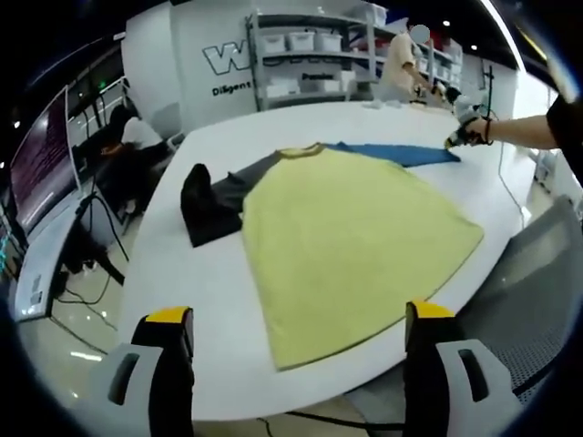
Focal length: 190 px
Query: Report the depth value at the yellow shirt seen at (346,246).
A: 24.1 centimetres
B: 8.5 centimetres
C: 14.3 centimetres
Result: A
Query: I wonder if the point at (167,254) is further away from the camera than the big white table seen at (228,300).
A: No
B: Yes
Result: B
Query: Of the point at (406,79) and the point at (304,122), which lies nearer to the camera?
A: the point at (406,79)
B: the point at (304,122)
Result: B
